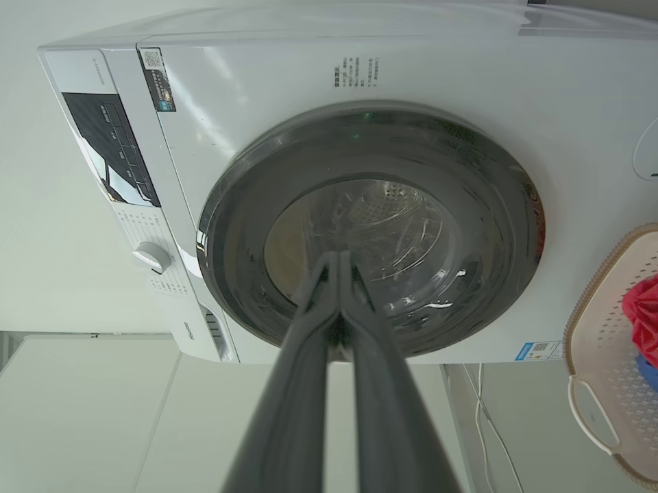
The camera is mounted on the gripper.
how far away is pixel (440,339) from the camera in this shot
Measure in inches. 23.9 in
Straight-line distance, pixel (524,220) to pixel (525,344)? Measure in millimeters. 369 mm
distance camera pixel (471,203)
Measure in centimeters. 42.3 cm
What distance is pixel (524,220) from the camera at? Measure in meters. 0.420 m
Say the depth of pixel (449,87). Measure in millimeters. 361 mm
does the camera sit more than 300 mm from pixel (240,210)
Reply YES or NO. YES
